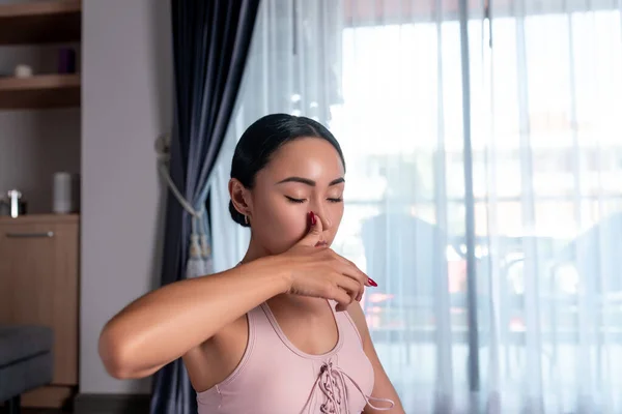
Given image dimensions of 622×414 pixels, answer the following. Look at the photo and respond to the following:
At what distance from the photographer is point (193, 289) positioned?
78 centimetres

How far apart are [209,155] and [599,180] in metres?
1.77

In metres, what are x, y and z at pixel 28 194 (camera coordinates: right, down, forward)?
(-1.72, -0.08, 3.72)

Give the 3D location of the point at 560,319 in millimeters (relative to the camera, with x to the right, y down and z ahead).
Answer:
(1101, 497, 2697)

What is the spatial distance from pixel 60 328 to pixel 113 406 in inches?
19.0

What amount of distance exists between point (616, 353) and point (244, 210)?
7.48 ft

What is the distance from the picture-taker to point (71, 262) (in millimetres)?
3109

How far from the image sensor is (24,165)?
3.74 m

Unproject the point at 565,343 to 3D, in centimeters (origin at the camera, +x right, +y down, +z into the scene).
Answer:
(112, 60, 269)

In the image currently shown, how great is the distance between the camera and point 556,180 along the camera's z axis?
2.74 m

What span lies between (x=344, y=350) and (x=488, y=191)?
76.5 inches

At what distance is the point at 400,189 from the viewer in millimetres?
2818

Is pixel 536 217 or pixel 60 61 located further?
pixel 60 61

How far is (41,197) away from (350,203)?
79.6 inches

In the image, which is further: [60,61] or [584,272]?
[60,61]

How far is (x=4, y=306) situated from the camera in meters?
3.13

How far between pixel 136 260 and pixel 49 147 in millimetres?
1170

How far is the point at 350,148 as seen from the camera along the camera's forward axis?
2.85 meters

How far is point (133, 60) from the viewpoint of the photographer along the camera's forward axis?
312cm

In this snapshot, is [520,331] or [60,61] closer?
[520,331]

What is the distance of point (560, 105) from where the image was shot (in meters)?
2.76
